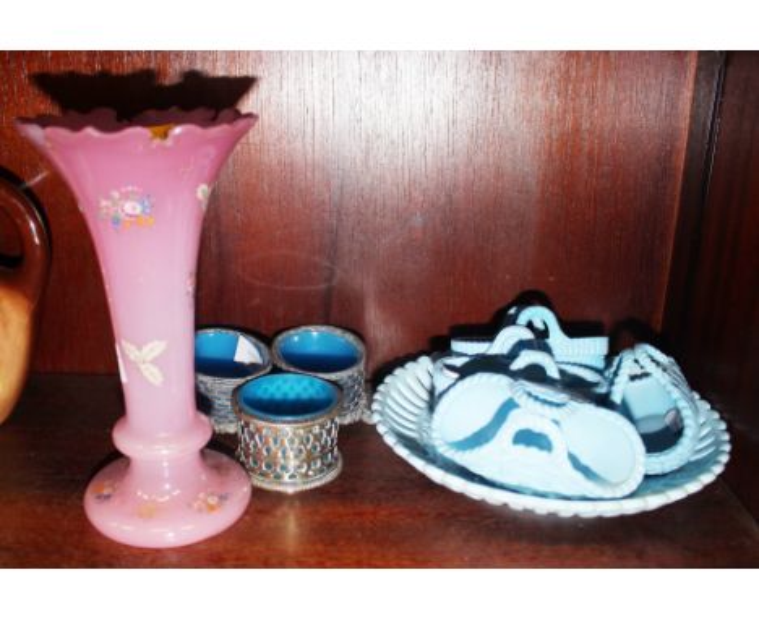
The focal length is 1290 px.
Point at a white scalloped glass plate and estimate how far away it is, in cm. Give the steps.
Pixel: (411, 444)
Edges: (372, 418), (712, 480)
Size in the image = √((712 - 372)² + (480 - 418)²) = 346 px
Actual size ≈ 20.0 cm
Depth = focal length · actual size / size in the image = 1290 · 20.0 / 346 = 74.6 cm
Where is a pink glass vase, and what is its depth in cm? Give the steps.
Pixel: (151, 310)
Edges: (135, 119), (171, 543)
Size in the image = √((171 - 135)² + (543 - 119)²) = 426 px
Actual size ≈ 23.2 cm
Depth = focal length · actual size / size in the image = 1290 · 23.2 / 426 = 70.3 cm
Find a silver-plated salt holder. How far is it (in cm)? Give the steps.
Pixel: (289, 431)
Edges: (278, 375), (299, 491)
Size in the image = √((299 - 278)² + (491 - 375)²) = 118 px
Actual size ≈ 7.0 cm
Depth = focal length · actual size / size in the image = 1290 · 7.0 / 118 = 76.5 cm
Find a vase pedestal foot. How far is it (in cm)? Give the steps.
Pixel: (167, 499)
Edges: (85, 509), (248, 490)
Size in the image = √((248 - 85)² + (509 - 490)²) = 164 px
Actual size ≈ 9.4 cm
Depth = focal length · actual size / size in the image = 1290 · 9.4 / 164 = 73.9 cm
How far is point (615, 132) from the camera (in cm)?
84.5
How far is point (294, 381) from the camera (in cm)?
80.8
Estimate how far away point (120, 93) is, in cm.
83.7
